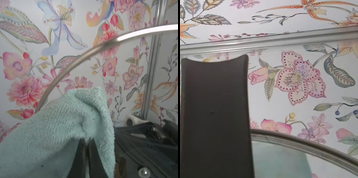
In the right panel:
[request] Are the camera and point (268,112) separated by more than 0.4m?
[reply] yes
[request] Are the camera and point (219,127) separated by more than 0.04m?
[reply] yes
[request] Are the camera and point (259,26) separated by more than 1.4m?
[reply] no
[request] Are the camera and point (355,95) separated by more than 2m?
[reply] no
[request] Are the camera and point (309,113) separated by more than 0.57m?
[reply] yes
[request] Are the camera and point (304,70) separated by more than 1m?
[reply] no
